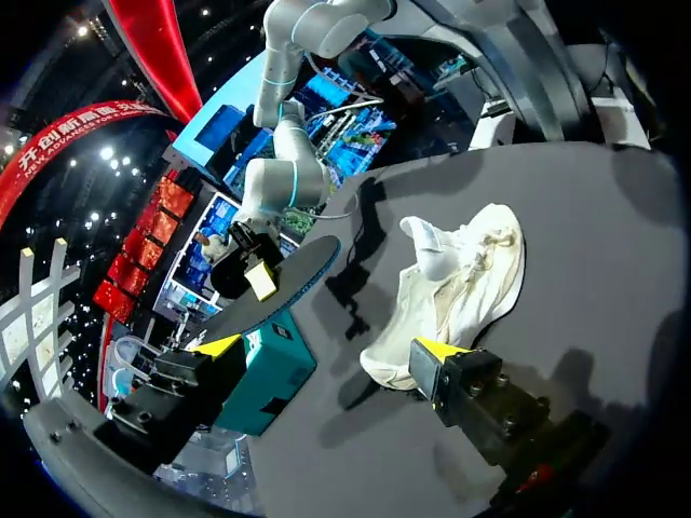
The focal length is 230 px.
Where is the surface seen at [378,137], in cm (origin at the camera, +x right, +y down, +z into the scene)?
(51.9, -156.9, 264.6)

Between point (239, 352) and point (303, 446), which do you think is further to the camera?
point (303, 446)

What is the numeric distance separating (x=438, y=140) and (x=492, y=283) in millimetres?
2294

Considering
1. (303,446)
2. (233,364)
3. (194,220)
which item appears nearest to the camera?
(233,364)

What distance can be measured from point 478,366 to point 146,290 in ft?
22.233

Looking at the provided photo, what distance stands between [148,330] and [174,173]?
4.282m

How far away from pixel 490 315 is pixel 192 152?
106.30 inches

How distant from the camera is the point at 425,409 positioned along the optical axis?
24.1 centimetres

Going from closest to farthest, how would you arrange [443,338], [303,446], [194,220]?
[443,338], [303,446], [194,220]

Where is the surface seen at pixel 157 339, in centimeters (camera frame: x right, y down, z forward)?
(-499.7, 223.5, 452.9)

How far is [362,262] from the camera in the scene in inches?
22.11

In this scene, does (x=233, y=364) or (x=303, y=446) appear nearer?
(x=233, y=364)

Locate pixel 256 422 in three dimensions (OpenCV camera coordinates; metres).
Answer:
(-0.203, 0.408, 0.433)

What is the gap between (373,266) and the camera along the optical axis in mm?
521

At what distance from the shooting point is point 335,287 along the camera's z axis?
1.957 ft

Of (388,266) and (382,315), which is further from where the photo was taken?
(388,266)

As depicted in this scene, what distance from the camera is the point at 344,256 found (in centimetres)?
65.0

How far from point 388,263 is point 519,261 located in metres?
0.287

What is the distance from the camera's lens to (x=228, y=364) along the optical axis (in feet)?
0.262

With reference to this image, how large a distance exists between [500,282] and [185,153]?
2719 millimetres

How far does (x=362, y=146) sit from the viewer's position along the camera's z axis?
102.23 inches

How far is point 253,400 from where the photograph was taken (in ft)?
1.372

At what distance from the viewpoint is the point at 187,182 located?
452.4cm
